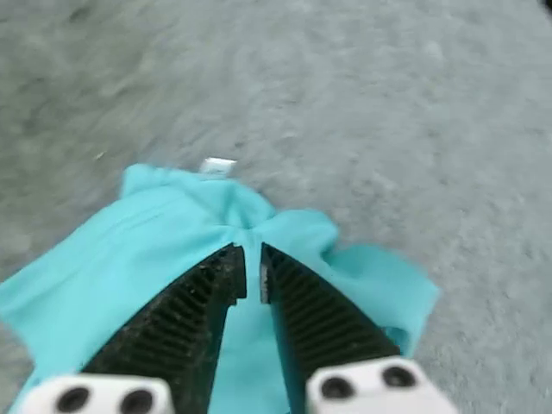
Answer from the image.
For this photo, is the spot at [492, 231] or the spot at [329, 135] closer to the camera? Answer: The spot at [329, 135].
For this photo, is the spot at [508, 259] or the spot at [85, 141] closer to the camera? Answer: The spot at [85, 141].
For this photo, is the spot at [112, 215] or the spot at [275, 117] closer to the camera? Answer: The spot at [112, 215].
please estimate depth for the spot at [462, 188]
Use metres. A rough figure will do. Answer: 0.28 m.
